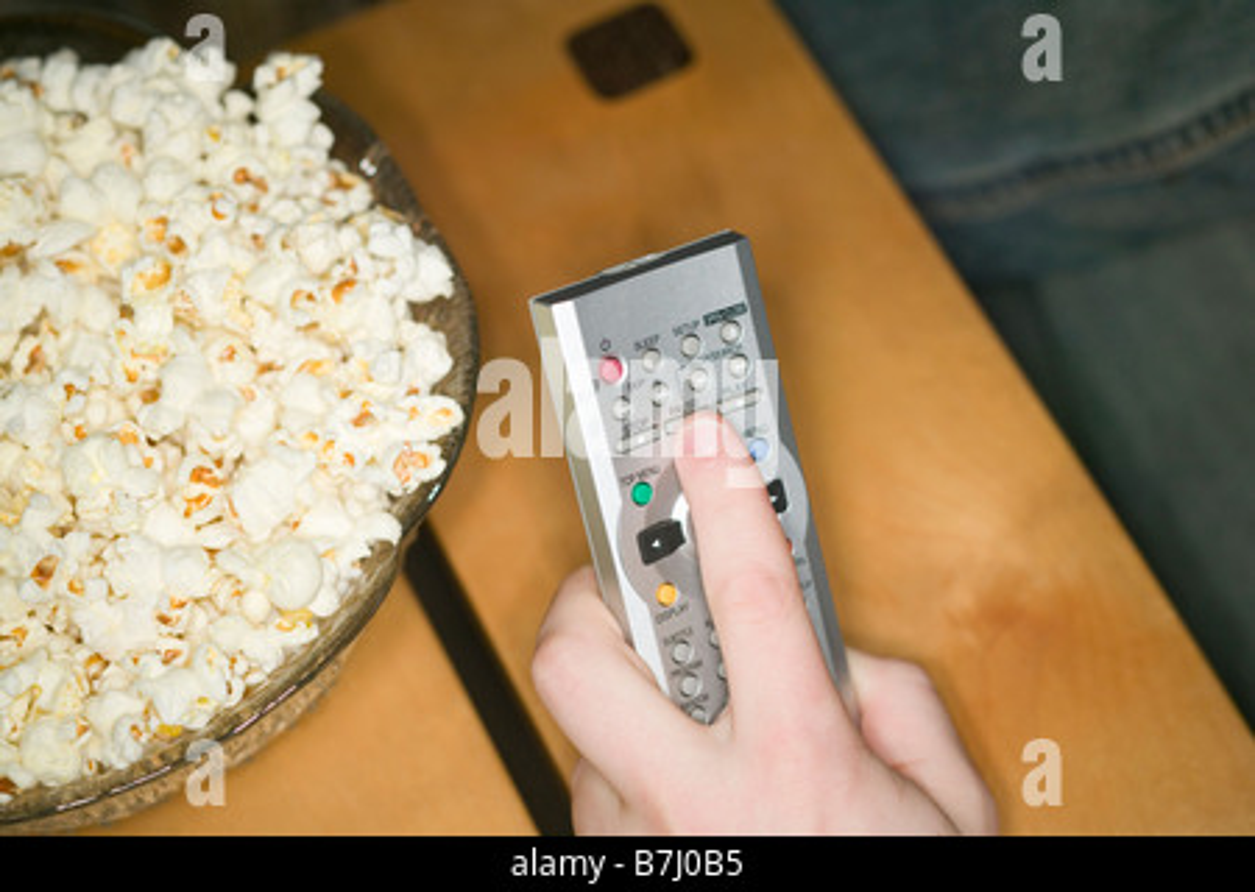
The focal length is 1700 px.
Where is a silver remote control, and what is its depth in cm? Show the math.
Location: (631, 433)
Edge pixels: (642, 260), (715, 717)
Apparent size = √((715 - 642)² + (717 - 260)²) = 463 px
Real size ≈ 11.3 cm
Distance from the camera = focal length · real size / apparent size = 1700 · 11.3 / 463 = 41.5 cm
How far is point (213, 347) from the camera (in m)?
0.413
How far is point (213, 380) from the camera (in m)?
0.411
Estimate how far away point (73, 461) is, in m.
0.398
